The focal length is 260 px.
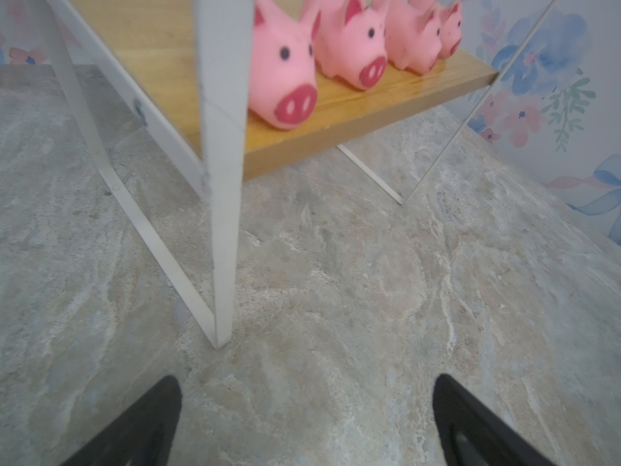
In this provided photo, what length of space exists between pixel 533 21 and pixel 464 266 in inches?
21.30

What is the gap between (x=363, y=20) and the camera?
0.358 feet

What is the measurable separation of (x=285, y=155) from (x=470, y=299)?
0.298 m

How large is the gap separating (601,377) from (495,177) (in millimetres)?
324

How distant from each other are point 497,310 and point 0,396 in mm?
425

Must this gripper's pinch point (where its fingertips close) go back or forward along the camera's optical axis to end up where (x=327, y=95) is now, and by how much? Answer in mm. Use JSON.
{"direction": "forward", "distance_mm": 22}

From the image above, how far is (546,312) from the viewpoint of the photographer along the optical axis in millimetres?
324

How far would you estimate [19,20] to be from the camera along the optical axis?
0.309 metres

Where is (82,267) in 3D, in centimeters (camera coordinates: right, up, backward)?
(-17.8, -2.5, -20.1)

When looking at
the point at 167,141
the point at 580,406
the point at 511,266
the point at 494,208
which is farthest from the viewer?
the point at 494,208

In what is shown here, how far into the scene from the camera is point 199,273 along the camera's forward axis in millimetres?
225

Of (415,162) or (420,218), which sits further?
(415,162)

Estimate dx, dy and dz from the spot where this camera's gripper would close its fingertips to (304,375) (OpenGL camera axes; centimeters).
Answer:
(-0.3, -5.2, -10.9)

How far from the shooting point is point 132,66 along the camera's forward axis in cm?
8.7

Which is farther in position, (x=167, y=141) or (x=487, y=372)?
(x=487, y=372)

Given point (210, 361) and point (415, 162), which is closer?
point (210, 361)

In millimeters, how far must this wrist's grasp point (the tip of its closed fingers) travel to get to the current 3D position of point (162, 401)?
46

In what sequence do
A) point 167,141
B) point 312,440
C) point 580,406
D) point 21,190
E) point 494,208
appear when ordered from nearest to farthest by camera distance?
1. point 167,141
2. point 312,440
3. point 21,190
4. point 580,406
5. point 494,208

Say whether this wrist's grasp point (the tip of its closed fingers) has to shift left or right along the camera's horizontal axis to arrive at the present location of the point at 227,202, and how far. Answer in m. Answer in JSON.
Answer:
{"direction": "left", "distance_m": 0.024}

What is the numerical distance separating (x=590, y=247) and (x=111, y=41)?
0.659m

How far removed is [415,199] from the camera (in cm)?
38.2

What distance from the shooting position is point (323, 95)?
114mm

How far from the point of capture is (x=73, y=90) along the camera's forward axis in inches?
7.89

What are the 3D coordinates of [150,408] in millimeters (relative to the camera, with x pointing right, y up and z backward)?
(-47, -48, -74)

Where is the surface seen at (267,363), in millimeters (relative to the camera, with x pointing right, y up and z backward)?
(-34, -94, -199)

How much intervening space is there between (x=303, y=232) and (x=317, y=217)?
2.9cm

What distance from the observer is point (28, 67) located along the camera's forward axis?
0.312 m
